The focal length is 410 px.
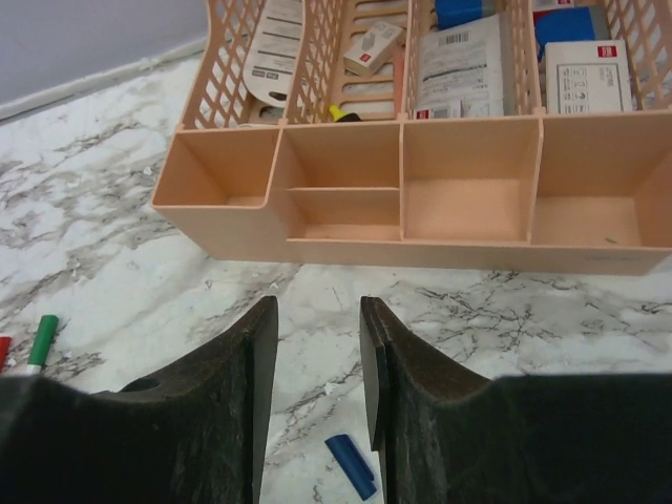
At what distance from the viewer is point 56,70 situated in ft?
1.609

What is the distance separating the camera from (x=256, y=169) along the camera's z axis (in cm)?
32.0

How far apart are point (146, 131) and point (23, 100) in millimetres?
208

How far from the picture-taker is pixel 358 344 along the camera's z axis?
0.294 m

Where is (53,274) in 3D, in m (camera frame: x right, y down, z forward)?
(-0.263, 0.019, 0.378)

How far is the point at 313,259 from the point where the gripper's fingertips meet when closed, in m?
0.171

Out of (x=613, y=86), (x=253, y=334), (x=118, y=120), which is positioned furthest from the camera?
(x=118, y=120)

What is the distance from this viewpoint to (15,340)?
0.356 m

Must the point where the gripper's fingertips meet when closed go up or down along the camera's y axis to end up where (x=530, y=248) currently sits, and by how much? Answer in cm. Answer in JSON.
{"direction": "up", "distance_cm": 2.2}

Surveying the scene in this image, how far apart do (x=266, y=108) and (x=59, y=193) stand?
231 mm

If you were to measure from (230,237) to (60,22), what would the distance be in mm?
360

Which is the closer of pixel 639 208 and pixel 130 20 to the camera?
pixel 639 208

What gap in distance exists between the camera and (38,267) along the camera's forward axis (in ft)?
1.266

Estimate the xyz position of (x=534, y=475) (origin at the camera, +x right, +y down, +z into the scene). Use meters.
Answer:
(0.015, 0.016, 0.030)

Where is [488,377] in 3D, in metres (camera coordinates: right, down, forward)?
(0.098, 0.081, 0.268)

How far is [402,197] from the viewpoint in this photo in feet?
0.877

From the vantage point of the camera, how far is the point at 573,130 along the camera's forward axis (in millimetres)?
242

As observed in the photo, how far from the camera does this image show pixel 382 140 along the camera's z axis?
27.0 cm

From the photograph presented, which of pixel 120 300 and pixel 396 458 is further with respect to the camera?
pixel 120 300

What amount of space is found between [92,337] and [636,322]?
1.329 feet

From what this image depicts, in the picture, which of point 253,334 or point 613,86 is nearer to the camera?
point 253,334

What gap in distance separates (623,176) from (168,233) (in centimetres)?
35.9

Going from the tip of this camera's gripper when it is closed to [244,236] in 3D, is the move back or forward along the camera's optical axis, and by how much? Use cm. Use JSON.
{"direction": "forward", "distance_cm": 14.5}

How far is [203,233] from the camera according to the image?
0.984ft

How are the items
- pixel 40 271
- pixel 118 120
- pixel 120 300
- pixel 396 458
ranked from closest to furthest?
pixel 396 458 < pixel 120 300 < pixel 40 271 < pixel 118 120

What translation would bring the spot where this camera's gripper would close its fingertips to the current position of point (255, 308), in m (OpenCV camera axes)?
(-0.019, -0.001, -0.019)

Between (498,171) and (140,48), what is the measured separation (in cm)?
44.6
